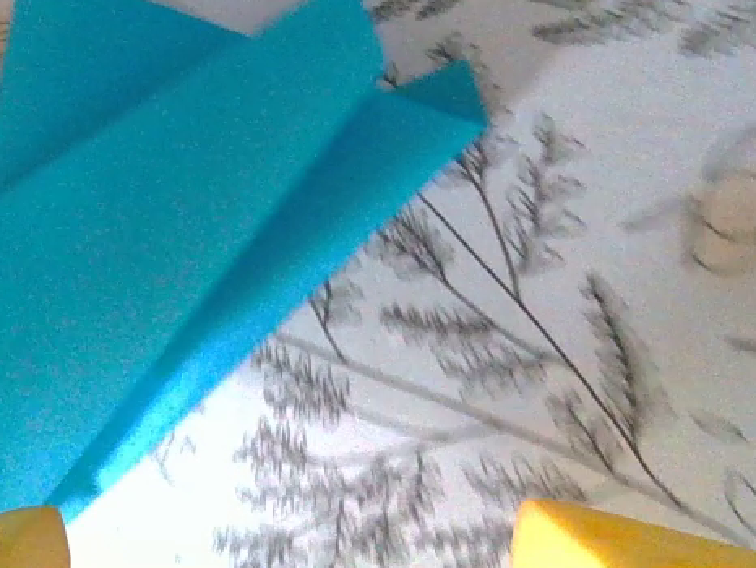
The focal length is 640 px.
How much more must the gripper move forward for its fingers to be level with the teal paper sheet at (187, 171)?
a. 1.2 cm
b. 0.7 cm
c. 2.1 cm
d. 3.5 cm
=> d
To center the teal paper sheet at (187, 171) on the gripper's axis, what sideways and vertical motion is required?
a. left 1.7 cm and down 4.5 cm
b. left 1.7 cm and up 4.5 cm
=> b
